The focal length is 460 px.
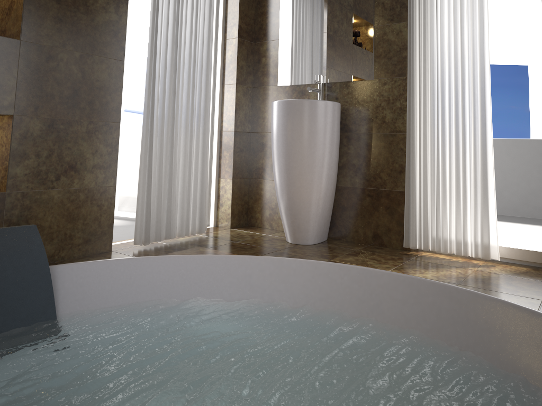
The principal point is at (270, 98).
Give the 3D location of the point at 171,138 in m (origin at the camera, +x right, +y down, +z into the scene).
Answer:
(-0.62, 0.26, 2.85)

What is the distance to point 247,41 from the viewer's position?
3.59 meters

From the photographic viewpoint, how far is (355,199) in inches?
118

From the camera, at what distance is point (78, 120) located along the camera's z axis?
2405mm

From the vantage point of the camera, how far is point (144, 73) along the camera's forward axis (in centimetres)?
387

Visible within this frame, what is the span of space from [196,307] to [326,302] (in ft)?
1.37

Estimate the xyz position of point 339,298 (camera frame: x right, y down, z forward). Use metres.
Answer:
(0.22, 0.65, 1.48)

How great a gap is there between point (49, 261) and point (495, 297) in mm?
1994

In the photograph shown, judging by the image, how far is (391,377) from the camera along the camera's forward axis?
1053 mm

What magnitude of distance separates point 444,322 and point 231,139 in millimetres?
2298

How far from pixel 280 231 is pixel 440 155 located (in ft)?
4.14

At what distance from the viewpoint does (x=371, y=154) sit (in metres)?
2.98

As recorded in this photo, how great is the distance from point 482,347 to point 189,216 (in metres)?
2.09

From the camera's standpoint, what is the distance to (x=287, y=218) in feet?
9.42

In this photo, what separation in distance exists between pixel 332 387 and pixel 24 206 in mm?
1749

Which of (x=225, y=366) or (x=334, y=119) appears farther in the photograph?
(x=334, y=119)

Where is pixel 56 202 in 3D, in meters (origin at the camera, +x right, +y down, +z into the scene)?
(-1.07, 0.53, 2.29)

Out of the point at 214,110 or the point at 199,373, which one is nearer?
the point at 199,373

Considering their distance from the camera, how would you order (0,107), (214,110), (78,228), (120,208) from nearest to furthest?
1. (0,107)
2. (78,228)
3. (214,110)
4. (120,208)

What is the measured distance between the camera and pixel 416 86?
2838mm

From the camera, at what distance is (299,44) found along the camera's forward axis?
3.39m

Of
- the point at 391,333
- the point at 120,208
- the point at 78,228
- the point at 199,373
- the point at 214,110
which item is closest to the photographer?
the point at 199,373

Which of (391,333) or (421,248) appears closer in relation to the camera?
(391,333)
